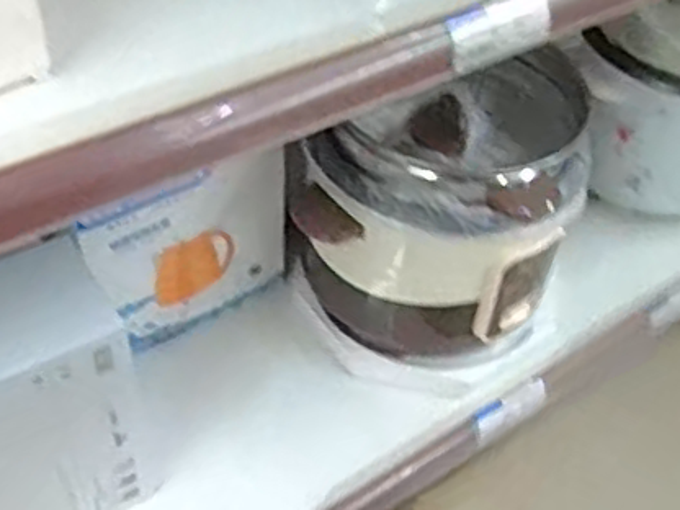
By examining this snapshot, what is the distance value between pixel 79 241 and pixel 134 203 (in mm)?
56

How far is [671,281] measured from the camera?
1038 millimetres

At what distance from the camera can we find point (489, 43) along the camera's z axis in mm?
635

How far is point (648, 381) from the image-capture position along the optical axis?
52.77 inches

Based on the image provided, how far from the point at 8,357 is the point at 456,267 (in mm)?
392

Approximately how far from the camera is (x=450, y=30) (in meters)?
0.618

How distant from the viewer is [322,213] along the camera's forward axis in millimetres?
859

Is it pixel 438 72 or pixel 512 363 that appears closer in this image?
pixel 438 72

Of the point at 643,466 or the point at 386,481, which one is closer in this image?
the point at 386,481

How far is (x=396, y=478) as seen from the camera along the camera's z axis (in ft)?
2.877

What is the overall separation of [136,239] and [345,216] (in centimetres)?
18.7

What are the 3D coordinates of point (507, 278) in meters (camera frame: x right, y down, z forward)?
(0.151, 0.021, 0.827)

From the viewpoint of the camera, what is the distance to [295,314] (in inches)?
38.22

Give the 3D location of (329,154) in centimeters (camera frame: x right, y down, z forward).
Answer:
(-0.9, -8.6, 79.2)

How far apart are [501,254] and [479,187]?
0.256 ft

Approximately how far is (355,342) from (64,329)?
38.9 centimetres

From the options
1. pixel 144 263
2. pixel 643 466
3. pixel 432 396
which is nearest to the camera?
pixel 144 263

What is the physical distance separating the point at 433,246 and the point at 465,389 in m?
0.176

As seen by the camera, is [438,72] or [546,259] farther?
[546,259]

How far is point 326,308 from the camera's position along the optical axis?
0.973 metres

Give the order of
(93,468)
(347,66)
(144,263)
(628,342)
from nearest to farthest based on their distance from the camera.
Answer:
(347,66), (93,468), (144,263), (628,342)

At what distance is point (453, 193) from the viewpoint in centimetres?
76.4

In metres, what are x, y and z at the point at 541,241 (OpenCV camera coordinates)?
(0.182, -0.013, 0.825)
